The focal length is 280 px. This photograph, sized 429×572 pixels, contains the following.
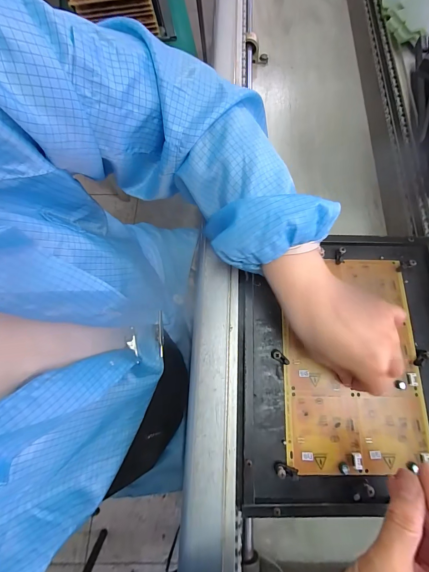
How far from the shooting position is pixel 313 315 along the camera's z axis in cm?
21.9

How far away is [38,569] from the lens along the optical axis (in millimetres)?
232

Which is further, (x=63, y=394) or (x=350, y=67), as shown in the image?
(x=350, y=67)

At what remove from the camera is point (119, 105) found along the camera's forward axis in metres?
0.197

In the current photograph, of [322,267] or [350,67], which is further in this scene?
[350,67]

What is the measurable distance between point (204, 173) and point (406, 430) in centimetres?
31.8

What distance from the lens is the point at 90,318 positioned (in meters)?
0.244

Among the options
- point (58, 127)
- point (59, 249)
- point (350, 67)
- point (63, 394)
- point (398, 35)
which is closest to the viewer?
point (58, 127)

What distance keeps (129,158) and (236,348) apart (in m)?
0.214

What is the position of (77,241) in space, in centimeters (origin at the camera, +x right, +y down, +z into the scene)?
(-10.3, -3.9, 22.8)

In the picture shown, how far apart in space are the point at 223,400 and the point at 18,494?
6.43 inches

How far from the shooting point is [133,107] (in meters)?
0.204

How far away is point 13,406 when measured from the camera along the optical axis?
213 millimetres

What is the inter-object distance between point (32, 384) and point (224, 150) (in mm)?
226

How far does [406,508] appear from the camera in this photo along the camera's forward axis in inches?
7.59

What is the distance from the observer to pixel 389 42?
0.365 metres

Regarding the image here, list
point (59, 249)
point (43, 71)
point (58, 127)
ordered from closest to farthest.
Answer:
point (43, 71) < point (58, 127) < point (59, 249)

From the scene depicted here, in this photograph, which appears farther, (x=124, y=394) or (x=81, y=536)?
(x=81, y=536)

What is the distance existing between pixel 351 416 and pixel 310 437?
1.82 inches

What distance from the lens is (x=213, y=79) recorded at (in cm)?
22.3

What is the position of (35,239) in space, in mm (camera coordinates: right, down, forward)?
(-118, -35, 202)

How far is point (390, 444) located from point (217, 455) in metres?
0.168

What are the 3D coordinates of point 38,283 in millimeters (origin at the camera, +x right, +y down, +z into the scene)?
(-114, -5, 203)
